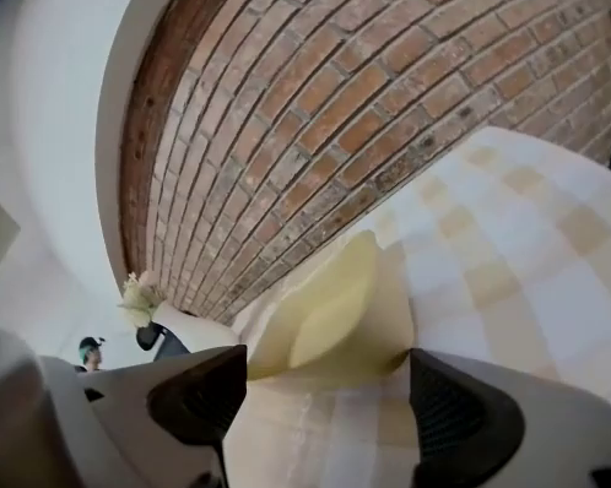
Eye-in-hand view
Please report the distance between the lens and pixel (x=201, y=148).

45.9 cm

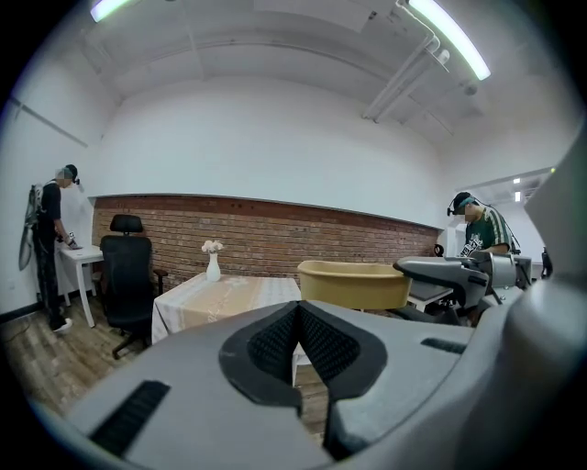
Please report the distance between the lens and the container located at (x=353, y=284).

14.9 cm

